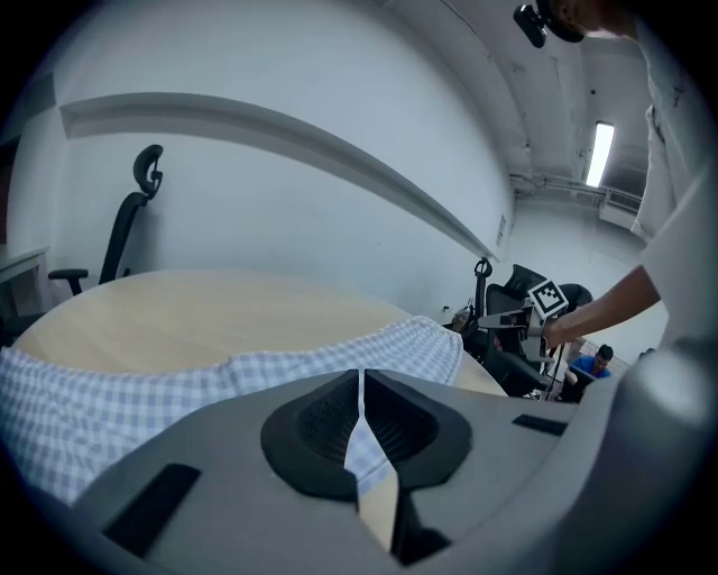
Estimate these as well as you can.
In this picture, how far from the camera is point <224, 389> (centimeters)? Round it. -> 15
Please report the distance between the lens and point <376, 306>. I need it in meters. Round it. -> 0.60
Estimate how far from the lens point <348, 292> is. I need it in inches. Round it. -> 27
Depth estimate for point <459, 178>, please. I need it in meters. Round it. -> 1.42
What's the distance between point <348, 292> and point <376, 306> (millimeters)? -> 139
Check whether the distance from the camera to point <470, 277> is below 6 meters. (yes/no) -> yes
